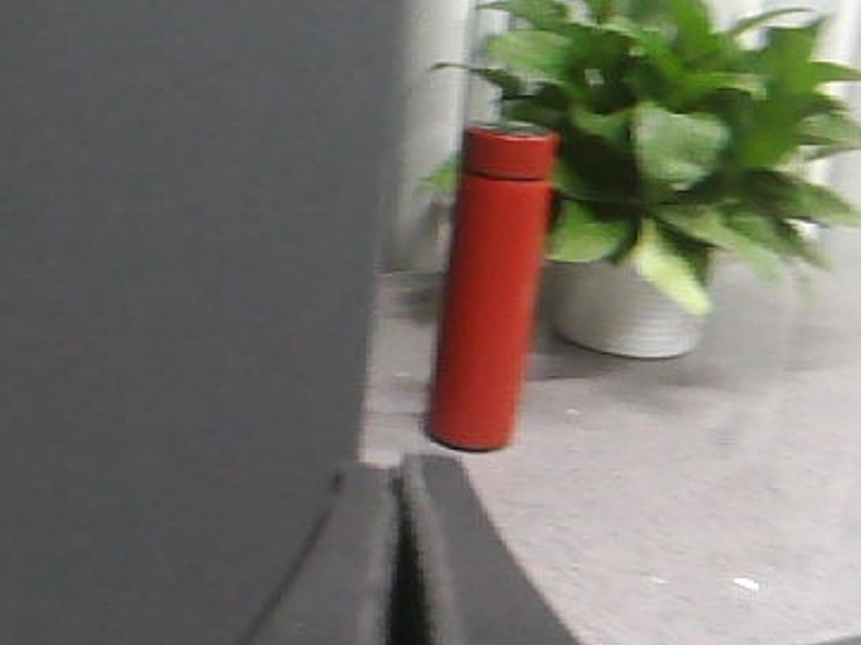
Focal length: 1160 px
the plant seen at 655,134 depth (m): 0.868
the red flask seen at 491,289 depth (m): 0.775
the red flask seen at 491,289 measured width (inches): 2.4
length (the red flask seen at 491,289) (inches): 8.9
